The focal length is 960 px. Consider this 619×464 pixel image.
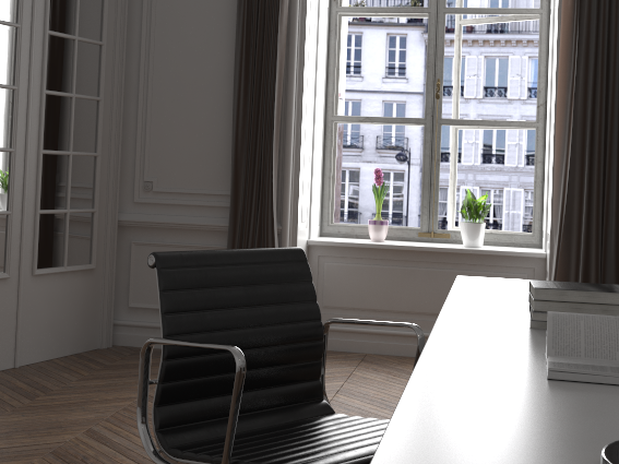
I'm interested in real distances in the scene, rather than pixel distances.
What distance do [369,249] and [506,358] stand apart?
4.07 m

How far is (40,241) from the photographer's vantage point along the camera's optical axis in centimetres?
541

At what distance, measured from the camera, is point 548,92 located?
5961 mm

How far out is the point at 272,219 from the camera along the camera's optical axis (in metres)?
5.77

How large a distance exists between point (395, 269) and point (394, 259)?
0.20 feet

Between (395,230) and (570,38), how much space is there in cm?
174

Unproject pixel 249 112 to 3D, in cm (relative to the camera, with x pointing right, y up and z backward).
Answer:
(-36, 71, -576)

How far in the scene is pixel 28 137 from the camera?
5.23 metres

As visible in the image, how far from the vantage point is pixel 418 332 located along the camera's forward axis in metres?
2.33

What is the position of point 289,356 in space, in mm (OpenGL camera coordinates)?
(-49, -308, -2447)

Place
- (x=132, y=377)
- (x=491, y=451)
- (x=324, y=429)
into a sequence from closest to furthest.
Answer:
1. (x=491, y=451)
2. (x=324, y=429)
3. (x=132, y=377)

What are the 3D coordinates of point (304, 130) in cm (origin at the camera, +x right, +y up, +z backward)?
(-3, 62, -585)

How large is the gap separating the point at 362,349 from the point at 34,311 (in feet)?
6.61

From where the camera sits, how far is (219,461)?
2.02 metres

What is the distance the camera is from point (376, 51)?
917 centimetres

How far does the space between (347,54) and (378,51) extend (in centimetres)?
30

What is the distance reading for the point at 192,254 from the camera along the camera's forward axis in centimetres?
230

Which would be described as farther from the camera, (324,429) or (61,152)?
(61,152)

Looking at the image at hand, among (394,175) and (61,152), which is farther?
(394,175)

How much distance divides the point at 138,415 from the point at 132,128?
13.2ft

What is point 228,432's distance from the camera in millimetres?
1964

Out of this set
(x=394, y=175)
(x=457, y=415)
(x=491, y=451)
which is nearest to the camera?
(x=491, y=451)

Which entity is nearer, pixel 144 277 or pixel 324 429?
pixel 324 429
